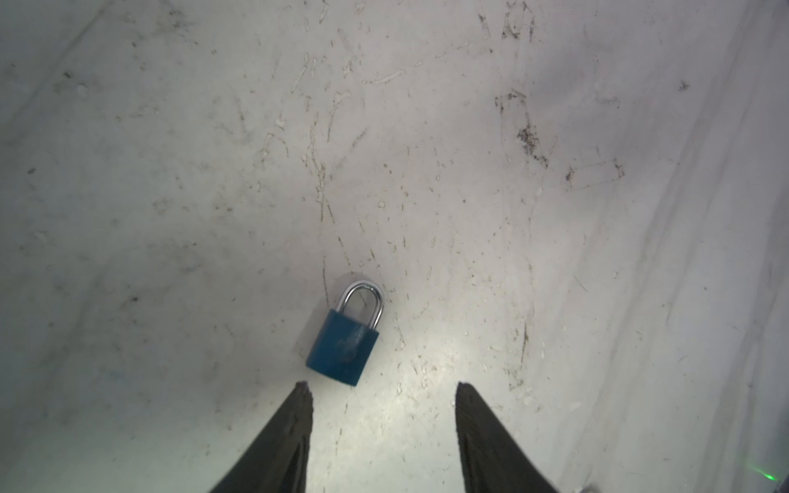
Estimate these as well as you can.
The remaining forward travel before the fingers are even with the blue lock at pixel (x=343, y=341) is 28 mm.
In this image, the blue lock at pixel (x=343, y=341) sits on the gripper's left.
